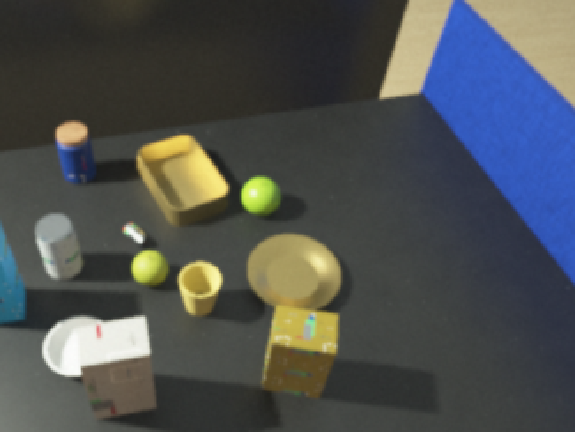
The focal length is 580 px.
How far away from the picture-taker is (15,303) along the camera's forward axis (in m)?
0.974

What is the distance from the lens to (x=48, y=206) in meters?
1.192

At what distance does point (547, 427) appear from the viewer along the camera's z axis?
101.6 centimetres

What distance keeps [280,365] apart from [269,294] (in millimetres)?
206

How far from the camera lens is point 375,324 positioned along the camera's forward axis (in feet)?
3.629

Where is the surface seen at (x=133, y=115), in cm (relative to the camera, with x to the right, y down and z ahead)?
(-43.1, -27.9, 159.3)

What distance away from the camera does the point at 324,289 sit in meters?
1.131

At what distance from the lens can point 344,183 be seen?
1.347m

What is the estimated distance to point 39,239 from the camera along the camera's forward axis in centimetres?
99.5

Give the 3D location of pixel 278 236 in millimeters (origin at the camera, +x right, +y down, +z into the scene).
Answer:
(-20, 42, 1188)

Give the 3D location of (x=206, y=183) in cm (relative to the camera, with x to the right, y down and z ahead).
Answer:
(-18.4, -7.3, 128.8)

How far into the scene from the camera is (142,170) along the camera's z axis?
49.63 inches

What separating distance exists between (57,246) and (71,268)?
0.074 meters

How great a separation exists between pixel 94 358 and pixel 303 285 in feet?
1.520

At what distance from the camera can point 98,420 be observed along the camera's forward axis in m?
0.917
